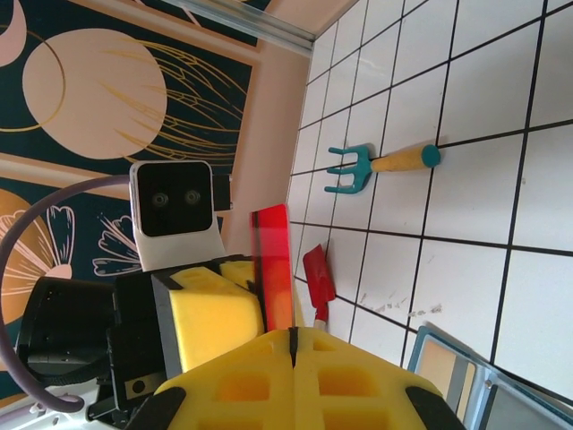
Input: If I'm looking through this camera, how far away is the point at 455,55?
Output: From where the picture was taken, the point at 455,55 is about 38.5 centimetres away.
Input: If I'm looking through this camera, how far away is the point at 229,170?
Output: From where the picture was taken, the point at 229,170 is about 78.8 centimetres away.
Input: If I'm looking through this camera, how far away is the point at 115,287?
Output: From where the picture was taken, the point at 115,287 is about 18.0 centimetres away.
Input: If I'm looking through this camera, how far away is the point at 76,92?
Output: From where the picture was taken, the point at 76,92 is about 67.6 centimetres away.
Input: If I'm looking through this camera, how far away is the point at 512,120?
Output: From where the picture was taken, the point at 512,120 is about 31.0 centimetres away.
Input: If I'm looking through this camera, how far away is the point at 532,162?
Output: From where the picture was taken, the point at 532,162 is about 28.8 centimetres away.
